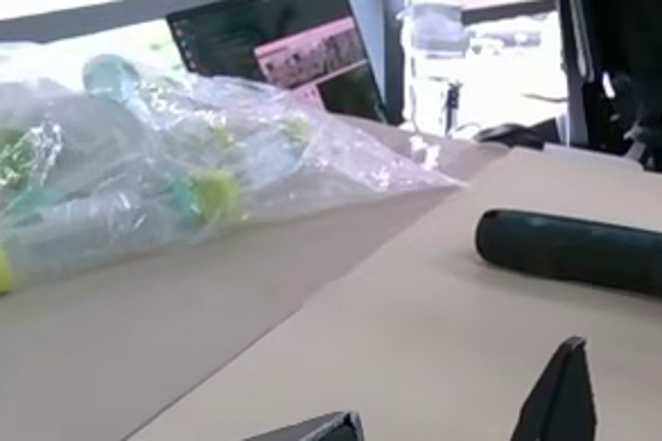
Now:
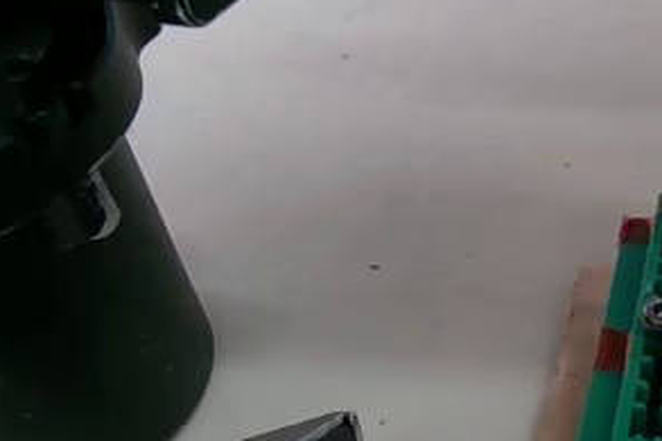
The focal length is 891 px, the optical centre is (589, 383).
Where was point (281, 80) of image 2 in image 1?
out of view
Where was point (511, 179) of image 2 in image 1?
out of view
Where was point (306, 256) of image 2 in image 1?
out of view
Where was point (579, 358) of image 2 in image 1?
out of view
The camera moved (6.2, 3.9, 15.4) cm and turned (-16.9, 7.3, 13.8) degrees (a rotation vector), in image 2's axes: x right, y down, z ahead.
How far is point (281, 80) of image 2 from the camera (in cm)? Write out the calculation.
In image 1: out of view, so can't triangulate
Estimated depth ≈ 18.2 cm
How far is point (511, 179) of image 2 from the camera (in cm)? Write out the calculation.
In image 1: out of view, so can't triangulate
Estimated depth ≈ 15.4 cm
